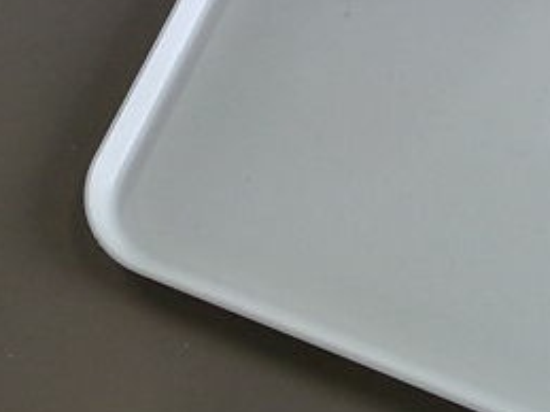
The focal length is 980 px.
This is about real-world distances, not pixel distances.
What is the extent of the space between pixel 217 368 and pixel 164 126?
0.318 feet

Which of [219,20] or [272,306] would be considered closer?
[272,306]

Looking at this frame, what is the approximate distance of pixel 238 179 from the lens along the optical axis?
36.7 cm

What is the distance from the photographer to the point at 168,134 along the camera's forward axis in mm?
376

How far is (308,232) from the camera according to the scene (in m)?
0.36

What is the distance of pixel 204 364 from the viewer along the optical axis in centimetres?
34.4

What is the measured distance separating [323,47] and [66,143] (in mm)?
107

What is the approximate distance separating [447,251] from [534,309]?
0.04 meters

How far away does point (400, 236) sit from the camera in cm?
35.4

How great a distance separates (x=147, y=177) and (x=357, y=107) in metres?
0.08

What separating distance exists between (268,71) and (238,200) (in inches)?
2.17

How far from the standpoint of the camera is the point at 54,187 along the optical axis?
373 mm

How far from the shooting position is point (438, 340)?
0.34m

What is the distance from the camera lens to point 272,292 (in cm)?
35.0

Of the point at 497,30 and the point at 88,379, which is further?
the point at 497,30

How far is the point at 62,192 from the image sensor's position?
0.37 m

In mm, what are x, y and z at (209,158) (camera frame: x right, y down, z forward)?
(-25, -18, 371)

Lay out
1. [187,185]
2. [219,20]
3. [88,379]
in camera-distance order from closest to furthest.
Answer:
[88,379], [187,185], [219,20]

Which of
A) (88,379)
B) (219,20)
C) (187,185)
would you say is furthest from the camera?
(219,20)

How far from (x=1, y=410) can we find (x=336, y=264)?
13.0 centimetres

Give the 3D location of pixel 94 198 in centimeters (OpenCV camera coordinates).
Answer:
(-6.6, -0.3, 35.7)

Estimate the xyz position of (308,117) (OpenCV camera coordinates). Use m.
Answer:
(0.013, -0.034, 0.374)
